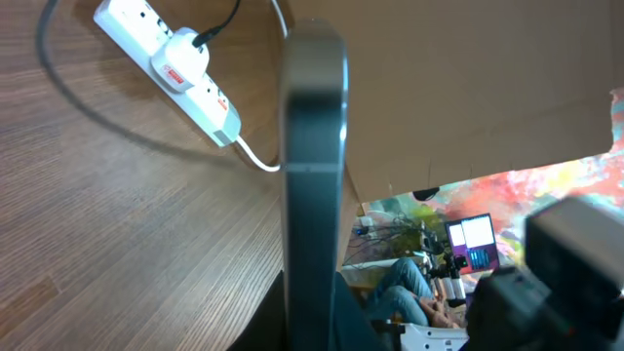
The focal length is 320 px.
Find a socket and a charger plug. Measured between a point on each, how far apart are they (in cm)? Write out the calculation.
Socket: pixel (127, 19), depth ≈ 31.5 cm
Charger plug: pixel (180, 59), depth ≈ 32.8 cm
Offset in the image plane ≈ 6.2 cm
Depth offset = 32.8 - 31.5 = 1.3 cm
Total distance = √(offset in the image plane² + depth offset²) = √(6.2² + 1.3²) = 6.3 cm
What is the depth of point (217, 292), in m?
0.381
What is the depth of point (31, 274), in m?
0.225
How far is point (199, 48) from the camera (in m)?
0.353
